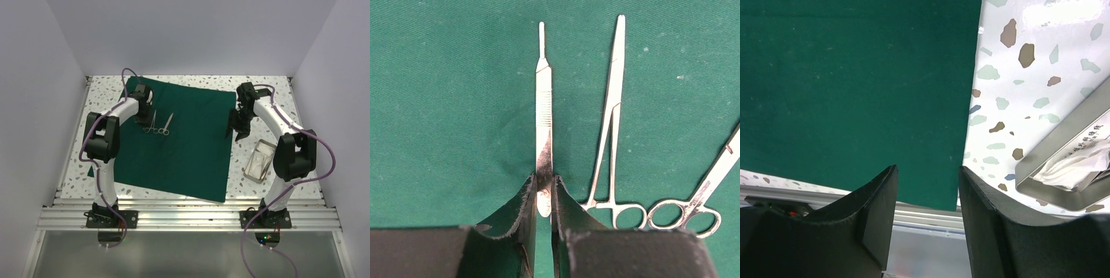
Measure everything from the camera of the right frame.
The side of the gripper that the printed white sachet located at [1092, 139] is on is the right.
